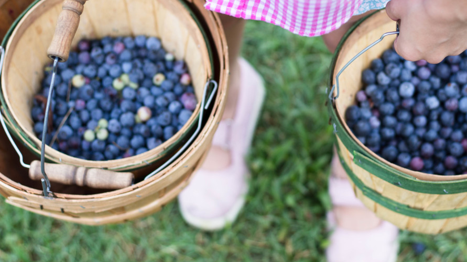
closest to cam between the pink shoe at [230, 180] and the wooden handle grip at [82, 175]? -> the wooden handle grip
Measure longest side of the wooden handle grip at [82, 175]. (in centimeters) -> 8.5 cm
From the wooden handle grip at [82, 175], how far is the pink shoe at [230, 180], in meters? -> 0.270 m
